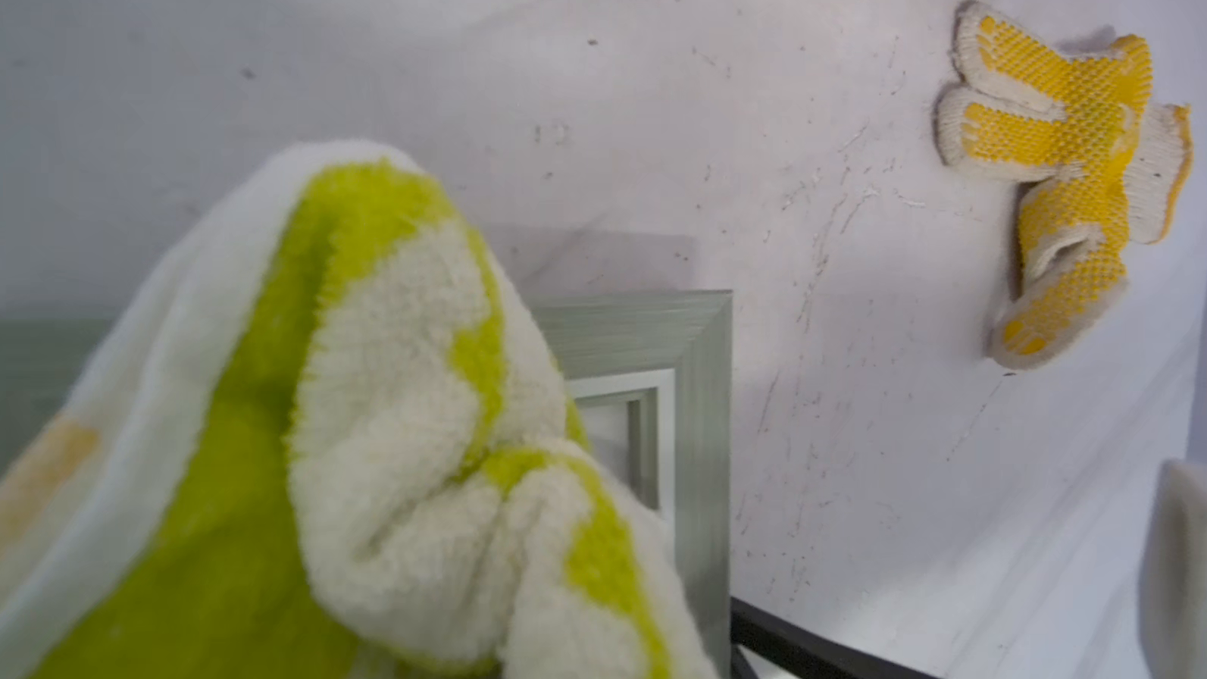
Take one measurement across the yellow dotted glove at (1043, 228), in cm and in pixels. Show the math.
True size ≈ 14.2 cm
Edge pixels: (1015, 367), (1080, 54)
Size in pixels = √((1080 − 1015)² + (367 − 54)²) = 320 px
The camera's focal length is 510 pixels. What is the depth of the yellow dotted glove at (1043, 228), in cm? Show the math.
Distance from the camera = focal length × true size ÷ size in pixels = 510 × 14.2 ÷ 320 = 22.6 cm
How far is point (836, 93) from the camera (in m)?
0.17
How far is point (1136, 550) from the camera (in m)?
0.35
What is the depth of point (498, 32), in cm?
11.5
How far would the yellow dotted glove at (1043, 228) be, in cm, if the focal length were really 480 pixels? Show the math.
Distance from the camera = focal length × true size ÷ size in pixels = 480 × 14.2 ÷ 320 = 21.3 cm
